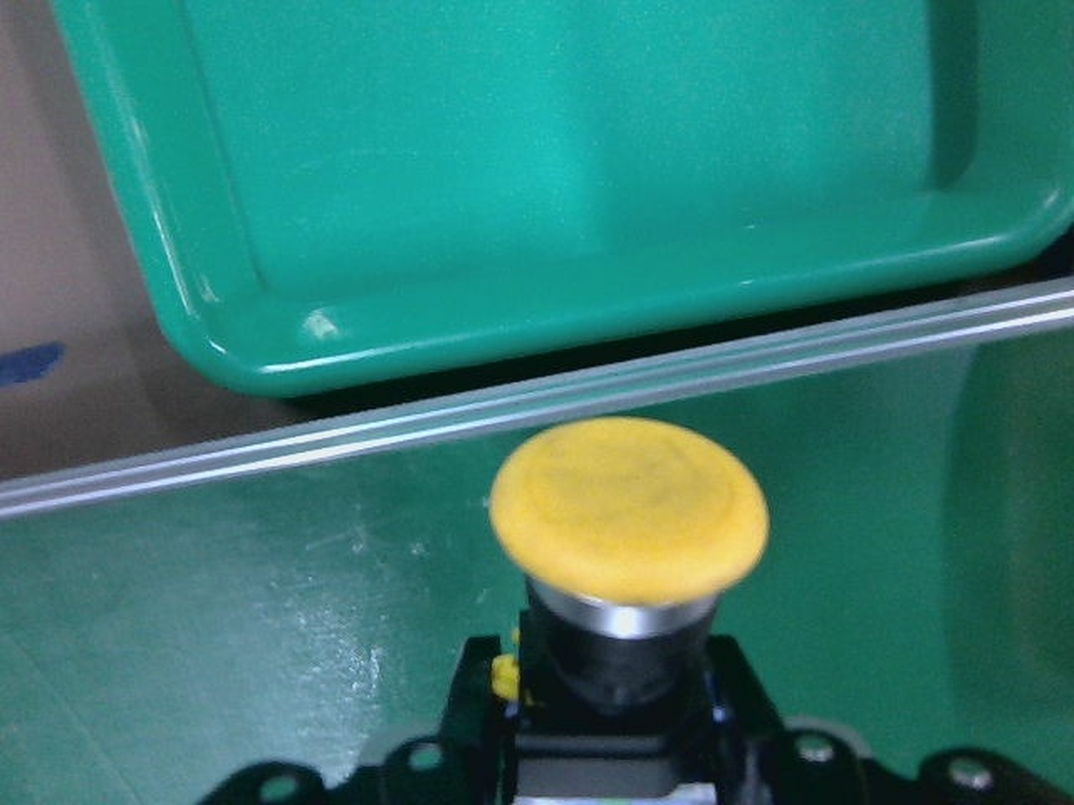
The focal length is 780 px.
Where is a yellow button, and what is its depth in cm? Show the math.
Location: (621, 510)
Edges: (490, 511), (766, 511)
Size in the image = 766 - 490 = 276 px
Actual size ≈ 4.4 cm
Depth = focal length * actual size / size in the image = 780 * 4.4 / 276 = 12.4 cm
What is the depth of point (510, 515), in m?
0.124
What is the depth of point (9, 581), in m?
0.185
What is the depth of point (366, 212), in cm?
22.3
